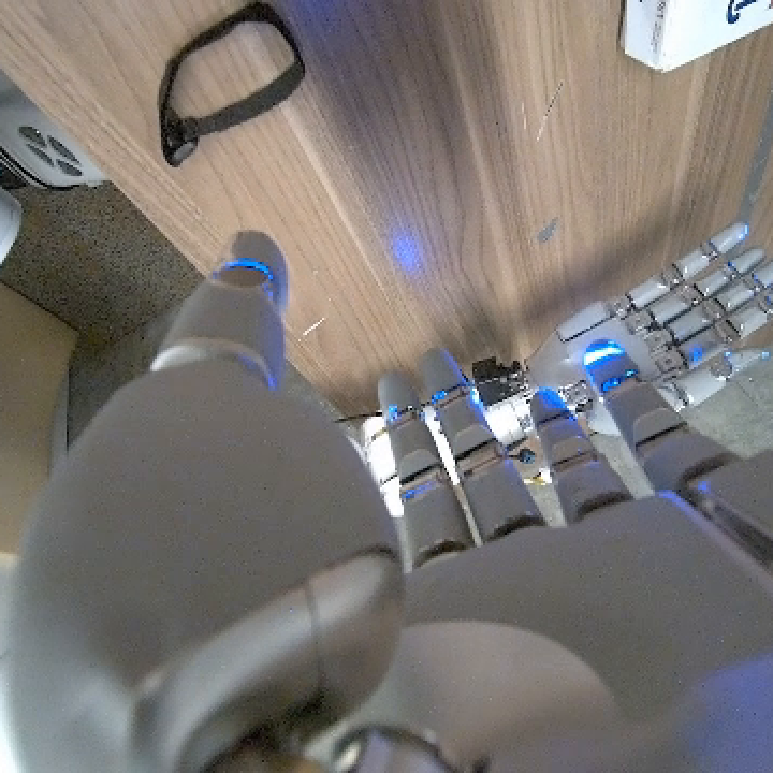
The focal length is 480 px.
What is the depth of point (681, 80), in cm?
36.1
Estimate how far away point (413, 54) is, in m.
0.286
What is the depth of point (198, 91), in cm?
26.2
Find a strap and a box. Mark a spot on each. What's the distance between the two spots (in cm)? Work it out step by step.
Strap: pixel (185, 129), depth ~ 27.0 cm
Box: pixel (677, 31), depth ~ 28.2 cm
Offset across the image ~ 29.2 cm
Depth offset = 28.2 - 27.0 = 1.2 cm
Distance = sqrt(offset across the image**2 + depth offset**2) = sqrt(29.2**2 + 1.2**2) = 29.2 cm
